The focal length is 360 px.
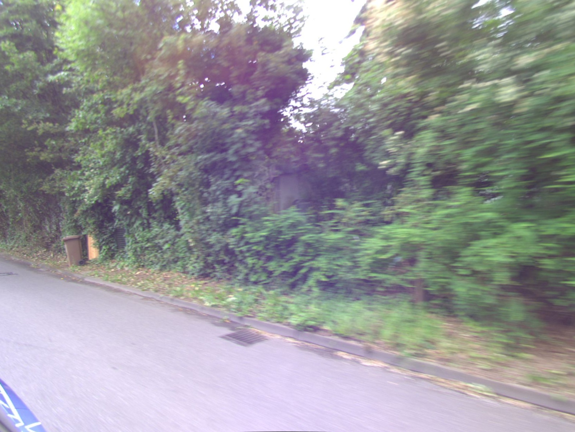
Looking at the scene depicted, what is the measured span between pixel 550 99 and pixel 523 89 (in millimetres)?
272

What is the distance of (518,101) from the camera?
131 inches

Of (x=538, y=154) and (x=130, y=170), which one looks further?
(x=130, y=170)

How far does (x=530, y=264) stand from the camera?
3.09 meters

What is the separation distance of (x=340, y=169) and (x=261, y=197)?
174 centimetres

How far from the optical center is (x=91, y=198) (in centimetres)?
883

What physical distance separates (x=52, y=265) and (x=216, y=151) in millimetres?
8146

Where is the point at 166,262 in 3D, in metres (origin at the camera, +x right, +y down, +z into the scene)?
(-2.79, 1.05, 8.29)

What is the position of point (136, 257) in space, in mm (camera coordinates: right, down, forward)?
(-3886, 1047, 9254)

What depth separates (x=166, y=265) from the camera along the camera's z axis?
831 centimetres

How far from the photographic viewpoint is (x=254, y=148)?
561 centimetres

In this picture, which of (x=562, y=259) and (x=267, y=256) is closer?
(x=562, y=259)

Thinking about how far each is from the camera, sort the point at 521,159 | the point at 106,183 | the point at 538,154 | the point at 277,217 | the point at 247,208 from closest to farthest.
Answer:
the point at 538,154 < the point at 521,159 < the point at 277,217 < the point at 247,208 < the point at 106,183

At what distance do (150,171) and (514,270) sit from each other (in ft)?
24.8

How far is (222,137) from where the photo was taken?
6.35m

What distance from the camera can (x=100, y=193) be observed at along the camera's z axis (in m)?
8.72

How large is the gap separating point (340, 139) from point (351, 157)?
1.72 ft

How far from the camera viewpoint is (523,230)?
3.26m

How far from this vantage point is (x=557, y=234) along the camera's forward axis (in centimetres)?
311

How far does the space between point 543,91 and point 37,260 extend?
1465cm

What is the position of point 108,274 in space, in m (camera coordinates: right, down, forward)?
(-4.47, 1.40, 8.97)

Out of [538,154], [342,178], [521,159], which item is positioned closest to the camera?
[538,154]

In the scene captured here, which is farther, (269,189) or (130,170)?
(130,170)
